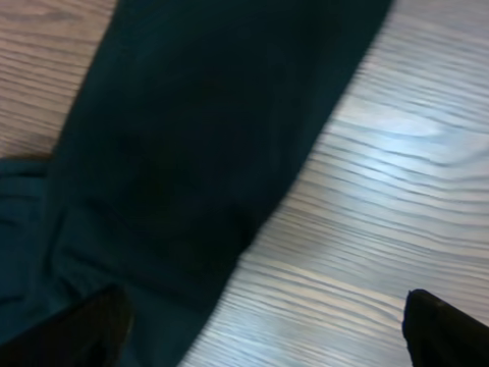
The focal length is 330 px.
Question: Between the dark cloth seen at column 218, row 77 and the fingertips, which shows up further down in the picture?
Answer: the fingertips

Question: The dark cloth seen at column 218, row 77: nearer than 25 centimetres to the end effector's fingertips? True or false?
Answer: true

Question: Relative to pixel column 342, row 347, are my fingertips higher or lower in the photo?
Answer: higher

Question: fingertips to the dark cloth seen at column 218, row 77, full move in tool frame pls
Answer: left 3.2 centimetres, up 4.0 centimetres, forward 15.1 centimetres

